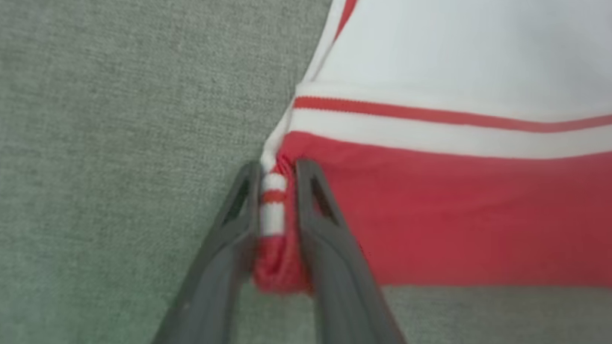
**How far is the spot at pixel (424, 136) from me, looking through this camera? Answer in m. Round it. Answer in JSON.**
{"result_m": 0.12}

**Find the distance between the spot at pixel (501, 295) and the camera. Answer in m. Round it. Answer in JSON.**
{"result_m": 0.13}

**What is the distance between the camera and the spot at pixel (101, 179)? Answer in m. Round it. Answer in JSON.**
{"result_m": 0.09}

